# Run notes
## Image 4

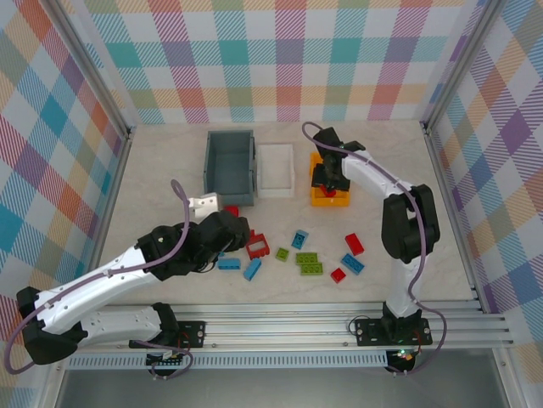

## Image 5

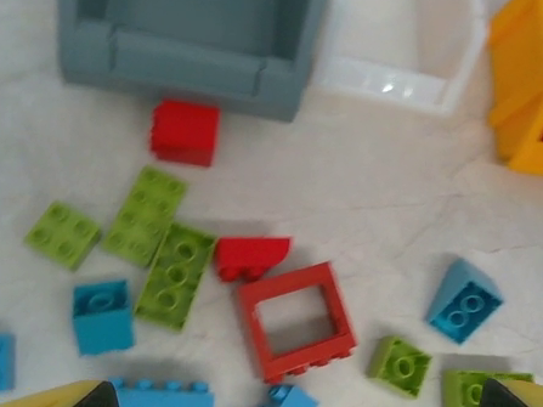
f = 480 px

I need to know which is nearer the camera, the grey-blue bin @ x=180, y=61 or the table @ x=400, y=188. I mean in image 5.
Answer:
the grey-blue bin
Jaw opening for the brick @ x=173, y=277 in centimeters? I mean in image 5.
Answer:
around 3.0 centimeters
